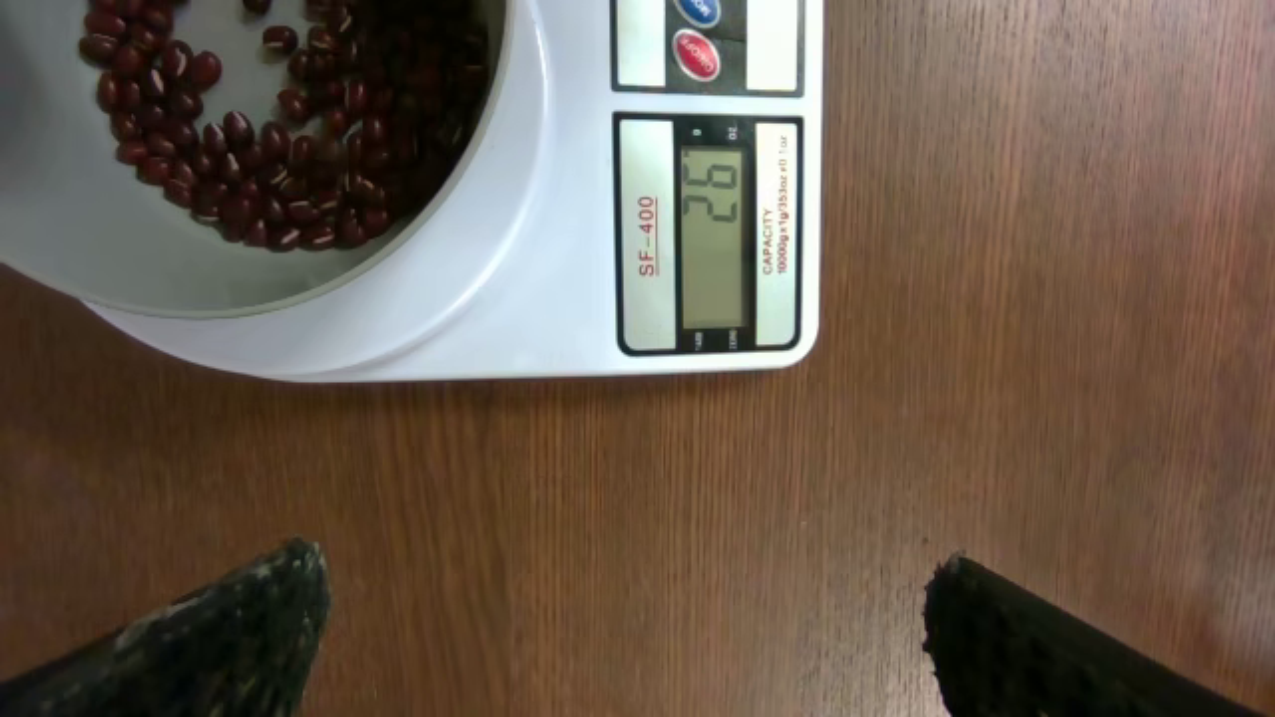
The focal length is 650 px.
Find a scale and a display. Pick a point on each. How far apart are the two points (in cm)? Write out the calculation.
Scale: at (608, 251), depth ~ 18.5 cm
Display: at (714, 301), depth ~ 19.2 cm
Offset across the image ~ 3.4 cm
Depth offset = 19.2 - 18.5 = 0.7 cm
Total distance = sqrt(offset across the image**2 + depth offset**2) = sqrt(3.4**2 + 0.7**2) = 3.5 cm
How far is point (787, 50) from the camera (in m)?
0.187
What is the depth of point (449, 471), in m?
0.214
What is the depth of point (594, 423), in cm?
21.4
